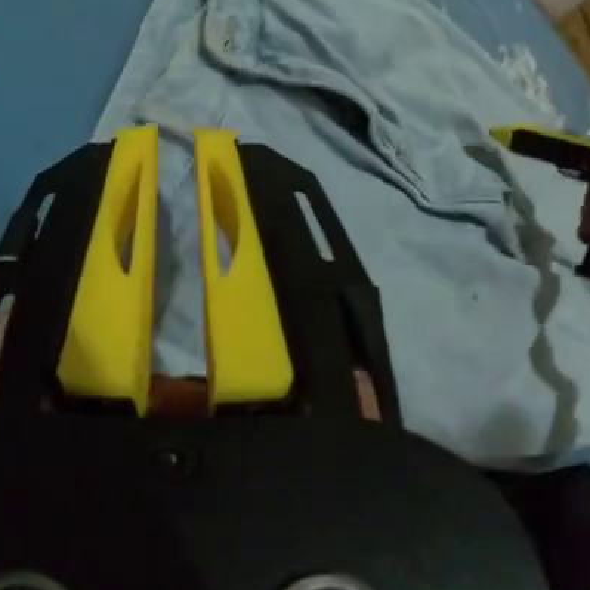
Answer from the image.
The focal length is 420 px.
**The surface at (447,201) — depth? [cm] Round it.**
45

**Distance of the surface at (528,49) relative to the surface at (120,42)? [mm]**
972

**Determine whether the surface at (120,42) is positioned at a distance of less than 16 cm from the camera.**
no

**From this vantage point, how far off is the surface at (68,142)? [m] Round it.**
0.25

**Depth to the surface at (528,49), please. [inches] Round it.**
32

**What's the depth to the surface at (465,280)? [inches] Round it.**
19

